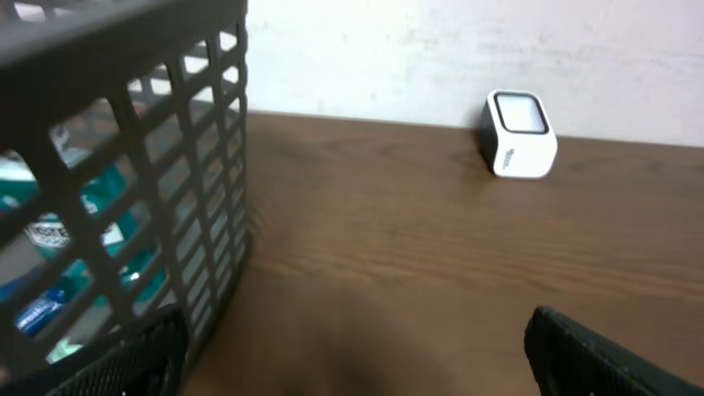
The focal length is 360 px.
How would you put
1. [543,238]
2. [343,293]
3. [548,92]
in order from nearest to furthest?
[343,293], [543,238], [548,92]

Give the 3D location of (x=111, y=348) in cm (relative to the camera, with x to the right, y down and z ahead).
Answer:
(-4.8, 2.9, 6.9)

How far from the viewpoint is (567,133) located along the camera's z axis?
0.645m

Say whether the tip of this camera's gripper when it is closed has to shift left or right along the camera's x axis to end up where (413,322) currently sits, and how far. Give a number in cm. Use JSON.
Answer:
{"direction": "right", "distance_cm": 5.5}

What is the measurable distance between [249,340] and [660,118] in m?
0.751

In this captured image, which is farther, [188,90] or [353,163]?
[353,163]

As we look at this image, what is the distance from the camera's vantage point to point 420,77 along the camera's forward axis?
1.935 feet

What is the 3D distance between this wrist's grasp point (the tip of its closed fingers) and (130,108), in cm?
11.5

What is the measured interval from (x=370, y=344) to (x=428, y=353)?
5.1cm

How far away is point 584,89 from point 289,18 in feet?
1.626

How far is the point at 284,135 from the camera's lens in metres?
0.574

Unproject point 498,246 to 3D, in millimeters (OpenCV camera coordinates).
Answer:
(169, 57, 418)

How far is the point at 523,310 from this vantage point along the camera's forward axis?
0.353m

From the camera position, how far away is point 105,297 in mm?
145

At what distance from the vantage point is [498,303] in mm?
358

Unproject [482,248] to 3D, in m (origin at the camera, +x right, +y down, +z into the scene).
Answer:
(0.149, 0.058, 0.415)

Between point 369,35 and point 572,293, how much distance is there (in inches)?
17.56

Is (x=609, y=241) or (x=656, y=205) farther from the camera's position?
(x=656, y=205)

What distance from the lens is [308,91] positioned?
24.07 inches

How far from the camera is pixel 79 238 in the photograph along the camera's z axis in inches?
4.89

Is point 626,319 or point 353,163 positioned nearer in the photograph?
point 626,319

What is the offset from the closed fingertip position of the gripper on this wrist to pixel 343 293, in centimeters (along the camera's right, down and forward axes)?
(-1.0, 5.9, 25.7)

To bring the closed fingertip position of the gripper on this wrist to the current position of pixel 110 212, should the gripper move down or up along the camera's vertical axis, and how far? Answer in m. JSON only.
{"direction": "up", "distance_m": 0.028}

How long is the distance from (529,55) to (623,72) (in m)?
0.160

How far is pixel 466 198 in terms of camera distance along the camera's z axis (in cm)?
48.5

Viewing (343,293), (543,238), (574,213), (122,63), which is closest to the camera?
(122,63)

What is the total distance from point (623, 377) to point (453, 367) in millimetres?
270
